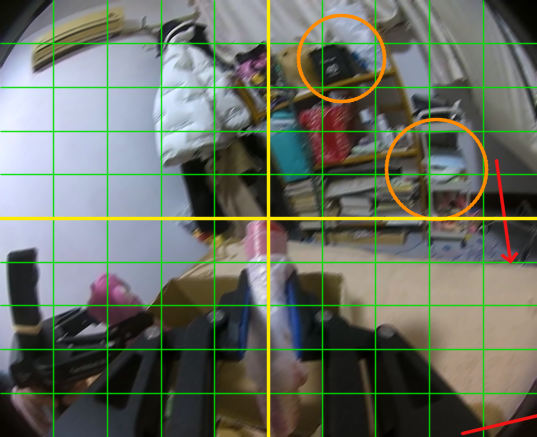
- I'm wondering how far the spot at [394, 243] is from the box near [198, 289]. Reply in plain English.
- approx 922 millimeters
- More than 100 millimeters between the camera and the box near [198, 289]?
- Yep
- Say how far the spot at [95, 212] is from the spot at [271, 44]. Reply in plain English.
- 1344 millimeters
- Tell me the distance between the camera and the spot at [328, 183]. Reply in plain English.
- That's 983 millimeters.
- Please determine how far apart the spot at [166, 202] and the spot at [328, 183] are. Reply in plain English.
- Somewhere around 953 millimeters.
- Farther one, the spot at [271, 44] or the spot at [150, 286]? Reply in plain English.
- That would be the spot at [150, 286].
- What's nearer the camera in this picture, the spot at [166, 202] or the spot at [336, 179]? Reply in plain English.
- The spot at [336, 179] is nearer the lens.
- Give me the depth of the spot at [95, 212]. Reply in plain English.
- The spot at [95, 212] sits about 895 millimeters away.
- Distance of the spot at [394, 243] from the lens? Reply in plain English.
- Roughly 865 millimeters.
